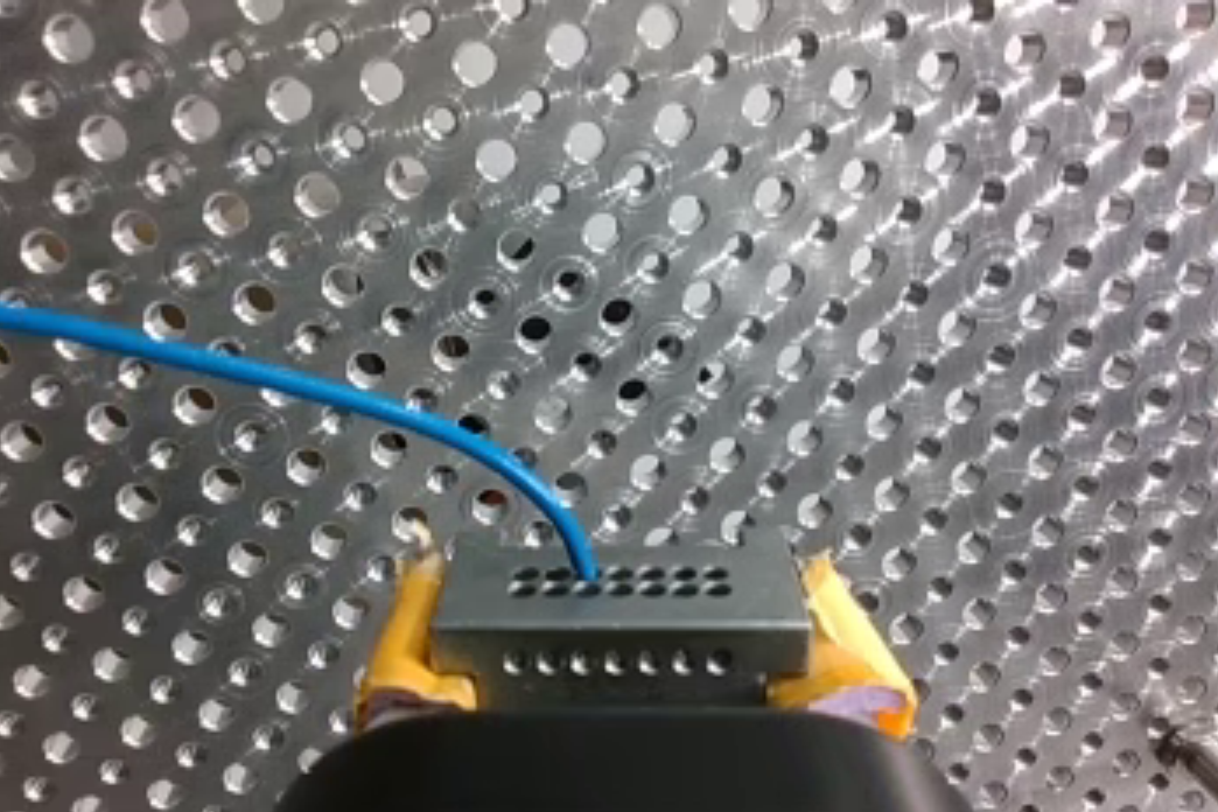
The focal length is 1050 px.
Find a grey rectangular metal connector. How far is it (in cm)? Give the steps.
Location: (673, 635)
Edge pixels: (435, 624), (806, 620)
Apparent size = √((806 - 435)² + (624 - 620)²) = 371 px
Physical size ≈ 3.9 cm
Distance = focal length · physical size / apparent size = 1050 · 3.9 / 371 = 11.0 cm
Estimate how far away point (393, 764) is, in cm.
8.3
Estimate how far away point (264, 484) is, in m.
0.252
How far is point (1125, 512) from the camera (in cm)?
28.0
